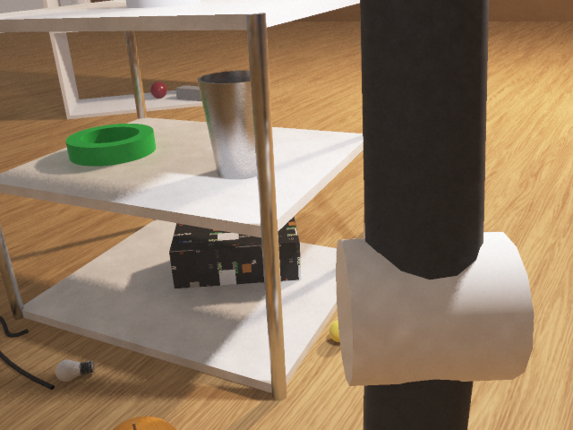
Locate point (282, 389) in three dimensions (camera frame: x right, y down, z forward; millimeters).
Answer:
(-4, 177, 569)

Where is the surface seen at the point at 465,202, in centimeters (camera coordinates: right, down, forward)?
(10.2, -0.7, 32.3)

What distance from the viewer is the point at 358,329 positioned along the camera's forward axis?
0.32m

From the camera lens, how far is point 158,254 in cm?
85.3

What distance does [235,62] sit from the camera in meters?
2.64

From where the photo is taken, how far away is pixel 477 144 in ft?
1.05

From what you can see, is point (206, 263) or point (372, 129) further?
point (206, 263)

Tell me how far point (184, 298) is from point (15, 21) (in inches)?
15.09

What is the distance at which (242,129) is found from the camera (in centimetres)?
58.9

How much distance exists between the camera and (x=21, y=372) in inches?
24.47

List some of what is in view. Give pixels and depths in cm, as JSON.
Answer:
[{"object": "box", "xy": [228, 256], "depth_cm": 74.5}, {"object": "cup", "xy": [230, 122], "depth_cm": 58.4}, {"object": "bulb", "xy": [73, 369], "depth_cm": 60.3}]

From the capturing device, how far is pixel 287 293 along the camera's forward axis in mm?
738

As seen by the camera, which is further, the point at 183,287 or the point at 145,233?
the point at 145,233

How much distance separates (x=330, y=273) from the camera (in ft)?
2.56

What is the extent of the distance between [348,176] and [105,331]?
0.64 meters

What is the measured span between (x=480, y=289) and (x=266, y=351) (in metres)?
0.35

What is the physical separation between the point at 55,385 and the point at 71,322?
10.4 cm
